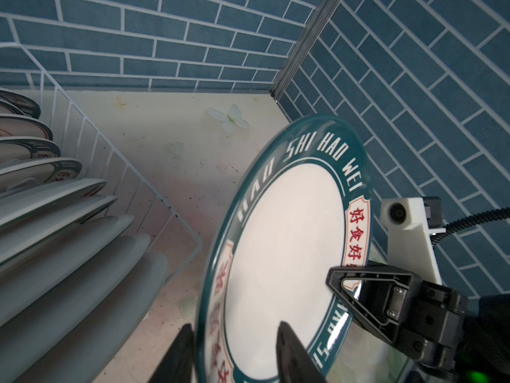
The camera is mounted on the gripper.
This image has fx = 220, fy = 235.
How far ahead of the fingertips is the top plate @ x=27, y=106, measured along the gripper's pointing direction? 224 mm ahead.
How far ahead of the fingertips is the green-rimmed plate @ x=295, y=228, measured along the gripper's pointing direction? 69 mm ahead.
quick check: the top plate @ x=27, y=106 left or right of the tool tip Left for the top plate @ x=27, y=106.
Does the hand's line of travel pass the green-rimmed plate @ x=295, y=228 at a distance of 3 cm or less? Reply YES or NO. NO
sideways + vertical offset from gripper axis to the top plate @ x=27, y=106 It's 240 mm left and 70 mm up in the gripper's frame.
